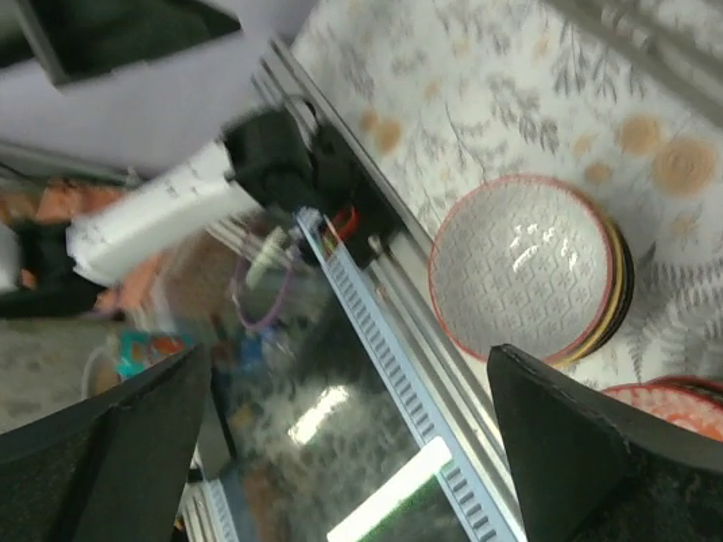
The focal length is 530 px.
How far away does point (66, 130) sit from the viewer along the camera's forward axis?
737mm

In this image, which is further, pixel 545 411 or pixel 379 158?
pixel 379 158

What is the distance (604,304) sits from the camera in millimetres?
291

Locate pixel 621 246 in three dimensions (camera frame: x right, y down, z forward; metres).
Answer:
(0.147, -0.014, 0.300)

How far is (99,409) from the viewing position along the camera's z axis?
0.089m

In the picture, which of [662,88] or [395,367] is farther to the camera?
[395,367]

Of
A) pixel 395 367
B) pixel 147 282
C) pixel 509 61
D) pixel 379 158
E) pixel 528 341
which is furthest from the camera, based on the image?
pixel 147 282

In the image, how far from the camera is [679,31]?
1.228 ft

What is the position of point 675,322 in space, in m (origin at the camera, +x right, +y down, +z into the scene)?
(0.210, 0.035, 0.355)

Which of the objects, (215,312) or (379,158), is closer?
(379,158)

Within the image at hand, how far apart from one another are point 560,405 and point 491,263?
274 millimetres

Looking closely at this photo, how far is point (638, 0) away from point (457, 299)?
26.6 cm

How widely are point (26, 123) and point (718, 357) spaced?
81.9 cm

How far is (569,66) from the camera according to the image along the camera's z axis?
1.412 ft

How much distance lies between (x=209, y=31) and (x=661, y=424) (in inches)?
11.46

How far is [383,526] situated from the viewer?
0.509 meters

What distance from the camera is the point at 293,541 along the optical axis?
59.7 cm

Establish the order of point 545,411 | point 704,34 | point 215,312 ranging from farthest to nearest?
1. point 215,312
2. point 704,34
3. point 545,411

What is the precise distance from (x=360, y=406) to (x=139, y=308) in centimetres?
61.6

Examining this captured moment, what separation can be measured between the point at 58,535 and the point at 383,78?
1.896 ft

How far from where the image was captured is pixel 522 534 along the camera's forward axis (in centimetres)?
41.0

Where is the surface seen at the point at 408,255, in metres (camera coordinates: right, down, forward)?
(0.046, -0.015, 0.532)

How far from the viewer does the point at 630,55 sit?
0.396 meters
